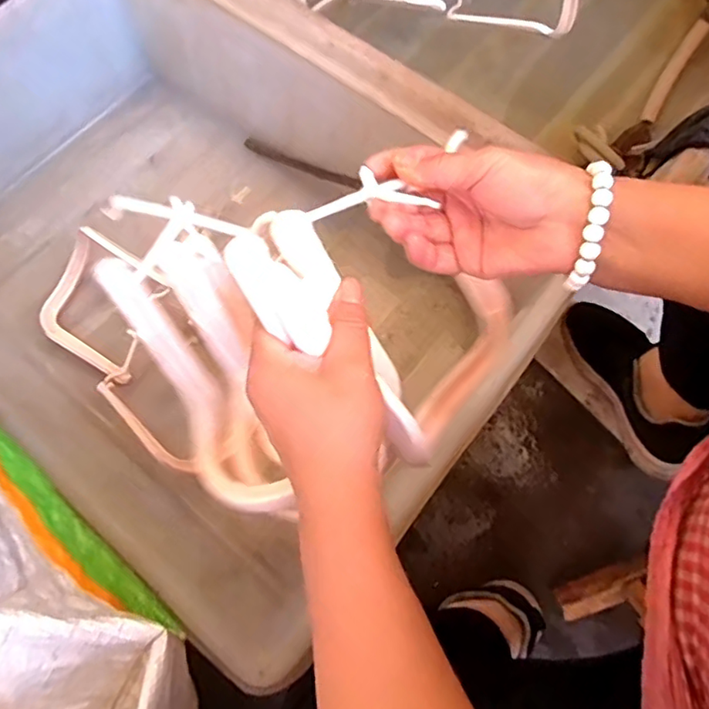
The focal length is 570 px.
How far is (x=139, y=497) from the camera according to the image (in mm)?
657

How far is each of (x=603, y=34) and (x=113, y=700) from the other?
116.0 centimetres

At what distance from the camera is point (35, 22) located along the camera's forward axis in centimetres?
80.5

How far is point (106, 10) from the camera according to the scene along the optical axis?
0.857 m

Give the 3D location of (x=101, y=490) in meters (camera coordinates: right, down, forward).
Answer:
(-0.253, 0.133, 0.580)

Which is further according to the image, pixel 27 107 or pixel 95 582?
pixel 27 107

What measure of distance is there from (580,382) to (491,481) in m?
0.183

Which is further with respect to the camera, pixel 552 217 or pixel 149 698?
pixel 149 698

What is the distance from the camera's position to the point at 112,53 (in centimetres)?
90.1

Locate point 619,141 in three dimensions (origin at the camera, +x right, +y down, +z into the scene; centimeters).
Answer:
(38.9, -31.5, 82.5)

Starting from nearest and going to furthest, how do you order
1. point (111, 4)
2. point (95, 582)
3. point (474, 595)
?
point (95, 582), point (474, 595), point (111, 4)

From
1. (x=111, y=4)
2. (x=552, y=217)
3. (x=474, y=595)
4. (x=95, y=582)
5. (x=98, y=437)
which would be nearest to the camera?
(x=552, y=217)

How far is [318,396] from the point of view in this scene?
31.0cm

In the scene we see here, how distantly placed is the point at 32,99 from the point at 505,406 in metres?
0.865

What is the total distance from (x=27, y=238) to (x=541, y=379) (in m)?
0.816

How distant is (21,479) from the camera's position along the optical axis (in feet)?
1.591

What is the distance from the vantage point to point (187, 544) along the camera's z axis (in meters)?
0.631

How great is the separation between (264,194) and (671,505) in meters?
0.737

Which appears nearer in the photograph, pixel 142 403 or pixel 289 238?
pixel 289 238

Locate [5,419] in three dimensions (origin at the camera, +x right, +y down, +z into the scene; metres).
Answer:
(-0.340, 0.061, 0.557)

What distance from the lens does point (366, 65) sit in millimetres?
686

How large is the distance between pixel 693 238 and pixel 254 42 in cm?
65.2

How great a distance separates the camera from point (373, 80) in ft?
2.241
